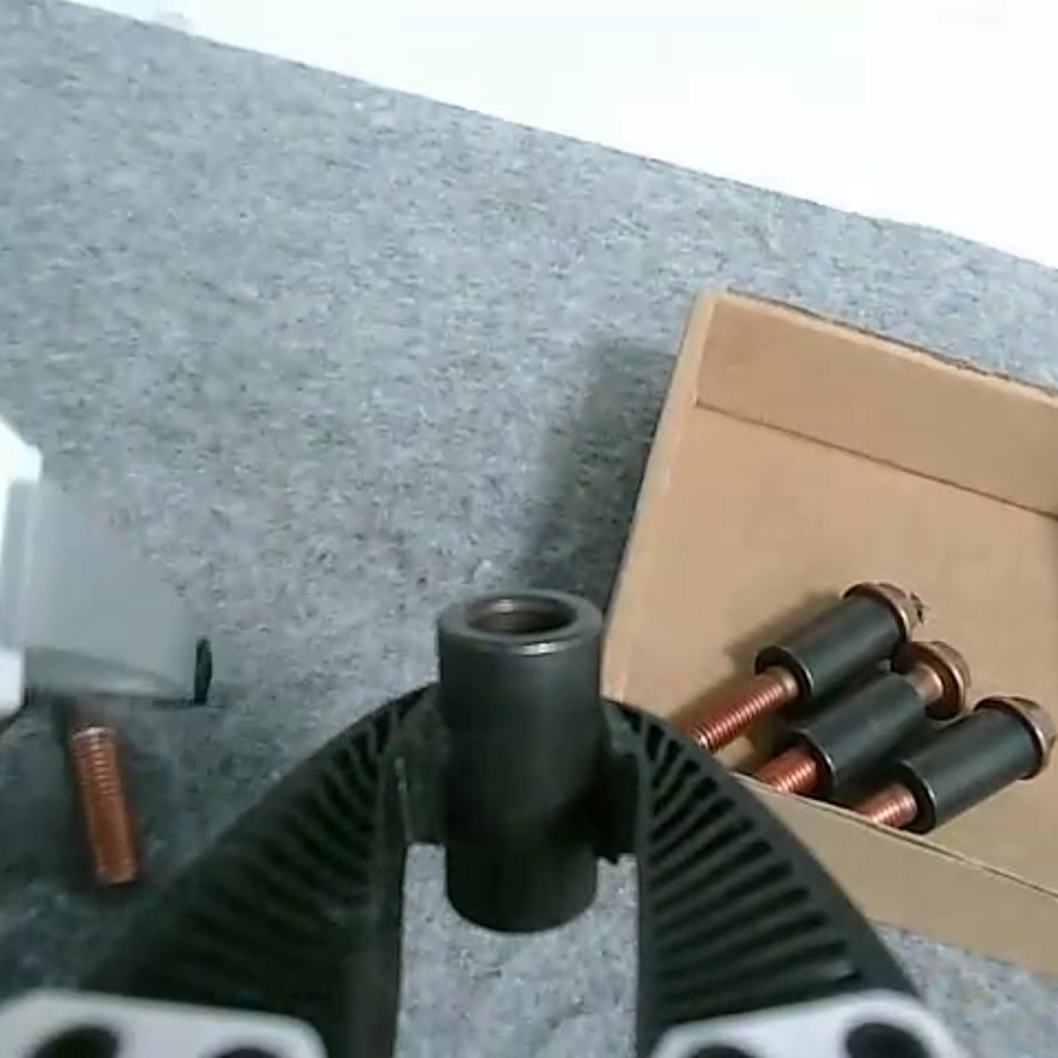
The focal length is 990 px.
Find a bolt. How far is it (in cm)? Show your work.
Location: (873, 618)
Edge pixels: (787, 642), (823, 693)
Size in the image = √((823 − 787)² + (693 − 642)²) = 62 px
Actual size ≈ 1.4 cm
Depth = focal length × actual size ÷ size in the image = 990 × 1.4 ÷ 62 = 22.4 cm
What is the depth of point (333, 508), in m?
0.254
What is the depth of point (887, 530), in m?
0.292
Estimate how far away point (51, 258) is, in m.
0.294
